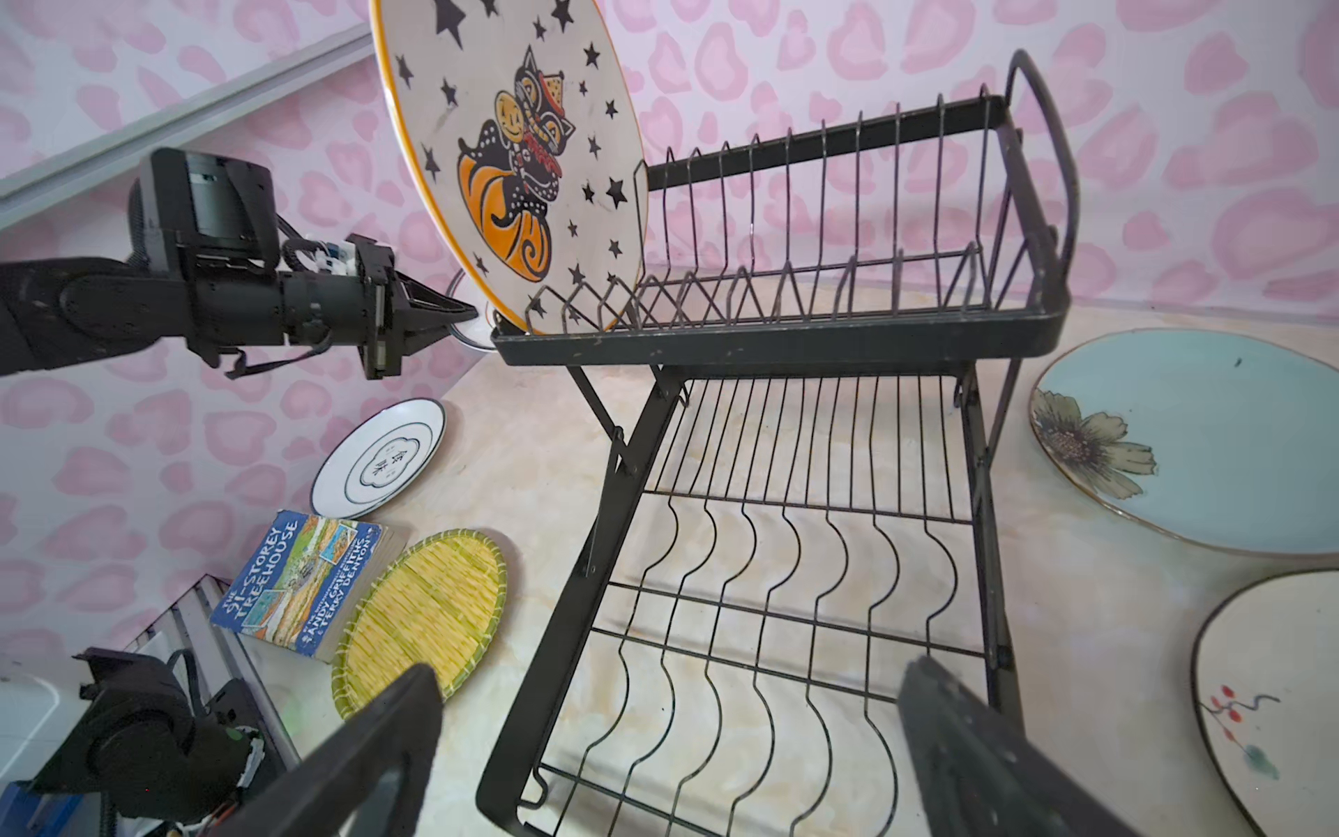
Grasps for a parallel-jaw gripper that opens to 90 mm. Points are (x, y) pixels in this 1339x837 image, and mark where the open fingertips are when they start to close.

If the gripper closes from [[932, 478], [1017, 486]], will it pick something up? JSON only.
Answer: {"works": false, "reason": "off_balance"}

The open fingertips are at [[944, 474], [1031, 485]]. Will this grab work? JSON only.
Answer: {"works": false, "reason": "off_balance"}

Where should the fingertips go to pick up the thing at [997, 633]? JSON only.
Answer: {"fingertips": [[958, 592], [1013, 599]]}

